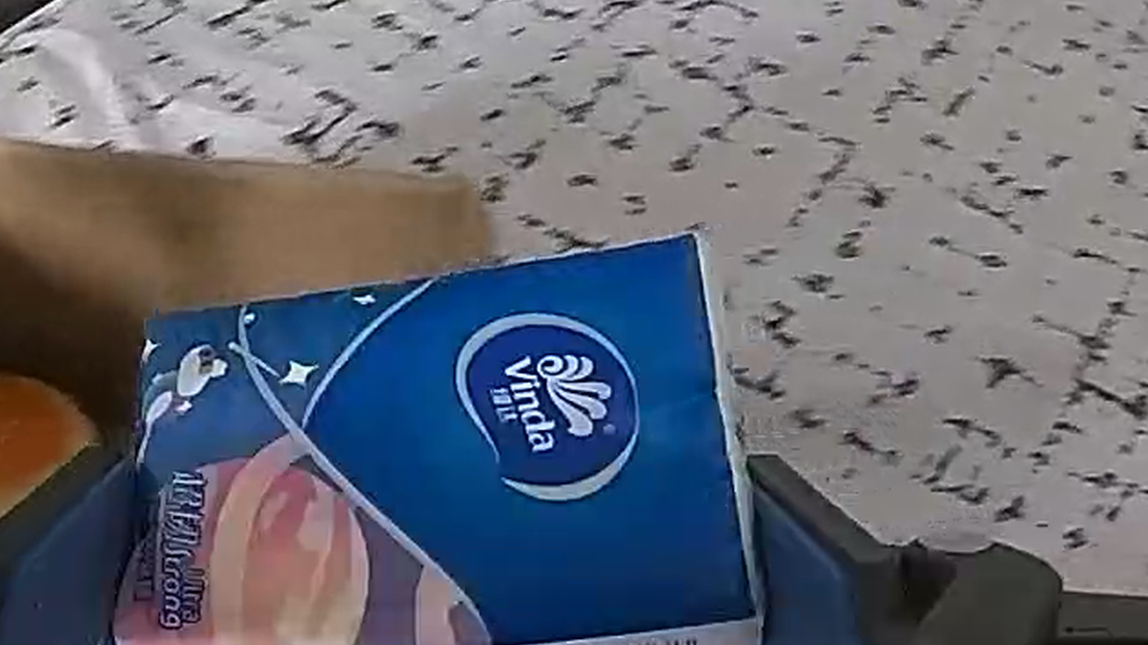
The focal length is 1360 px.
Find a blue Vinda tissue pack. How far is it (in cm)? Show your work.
Pixel: (449, 480)
Edges: (137, 533), (743, 455)
Apparent size = √((743 - 137)² + (533 - 455)²) = 611 px
Physical size ≈ 6.0 cm
Distance from the camera = focal length × physical size / apparent size = 1360 × 6.0 / 611 = 13.4 cm
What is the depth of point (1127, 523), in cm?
29.5
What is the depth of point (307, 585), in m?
0.124
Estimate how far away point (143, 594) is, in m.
0.125
